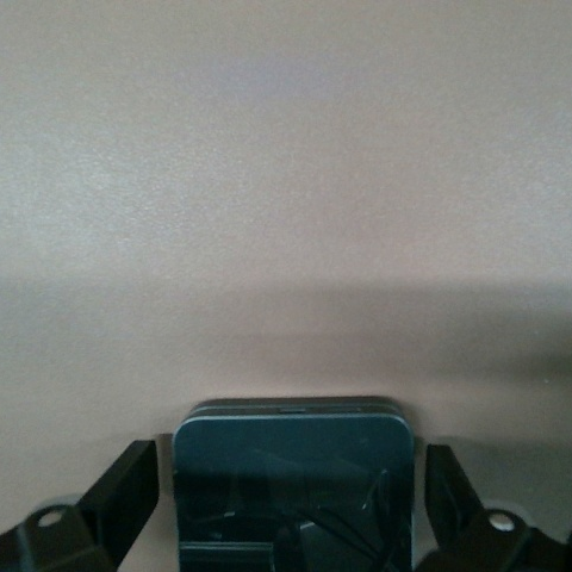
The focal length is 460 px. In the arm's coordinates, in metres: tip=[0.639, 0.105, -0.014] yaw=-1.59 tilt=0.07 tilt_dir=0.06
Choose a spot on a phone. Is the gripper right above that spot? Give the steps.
Phone: pixel (292, 485)
Going straight down, the gripper lands at: (295, 455)
Error right in the picture ≈ 0.001 m
Error up in the picture ≈ 0.000 m
Picture right, in the arm's axes = (cos(yaw), sin(yaw)) = (cos(-1.59), sin(-1.59)) = (-0.019, -1.000)
Picture up, in the arm's axes = (-sin(yaw), cos(yaw)) = (1.000, -0.019)
Move = error right · picture right + error up · picture up = 0.001 · (-0.019, -1.000) + 0.000 · (1.000, -0.019) = (0.000, -0.001) m
New position = tip + move = (0.639, 0.105) + (0.000, -0.001) = (0.639, 0.104) m
Distance to move = √(0.000² + (-0.001)²) = 0.001 m
Lined up (within 0.02 m)? 0.001 < 0.02, so yes
